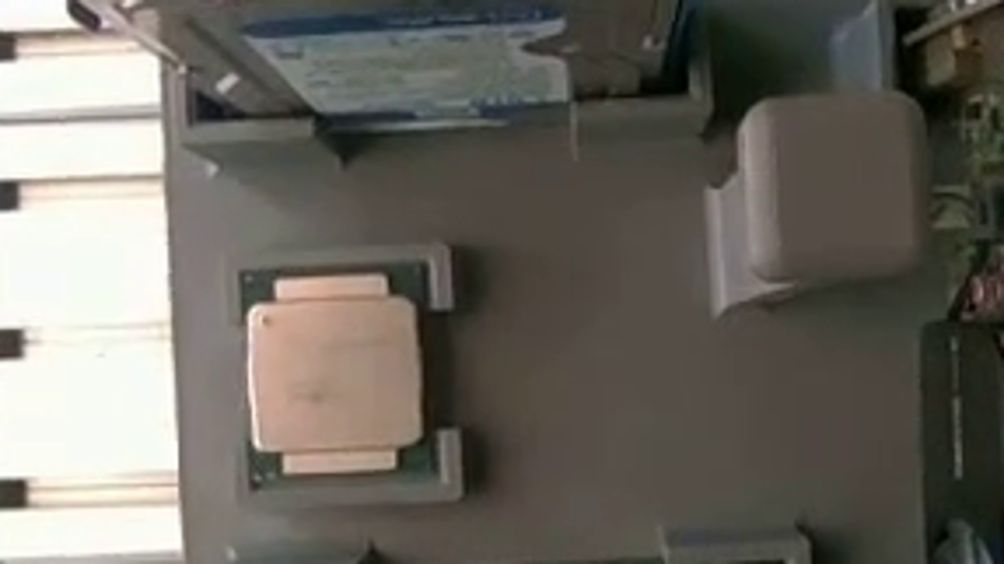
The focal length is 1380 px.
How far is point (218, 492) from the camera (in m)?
0.359
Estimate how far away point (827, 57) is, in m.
0.358
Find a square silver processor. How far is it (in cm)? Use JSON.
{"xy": [334, 362], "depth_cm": 34.4}
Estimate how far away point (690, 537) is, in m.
0.344
